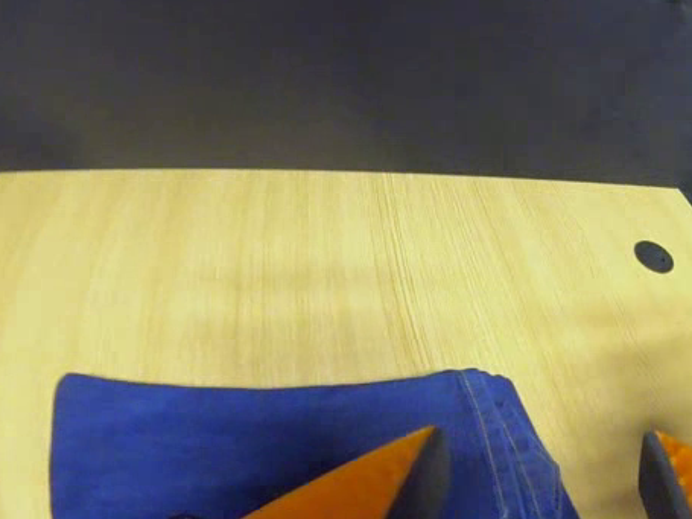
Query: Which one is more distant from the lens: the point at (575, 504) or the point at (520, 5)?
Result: The point at (520, 5).
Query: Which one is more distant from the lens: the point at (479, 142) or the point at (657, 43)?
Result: The point at (479, 142).
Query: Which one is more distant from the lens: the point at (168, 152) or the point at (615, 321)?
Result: The point at (168, 152).
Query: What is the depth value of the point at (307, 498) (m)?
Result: 0.118 m.
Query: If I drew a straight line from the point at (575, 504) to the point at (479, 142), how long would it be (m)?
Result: 0.416 m.
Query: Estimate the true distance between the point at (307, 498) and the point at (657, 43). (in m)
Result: 0.470 m.
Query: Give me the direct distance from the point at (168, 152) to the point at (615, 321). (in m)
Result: 0.538 m.
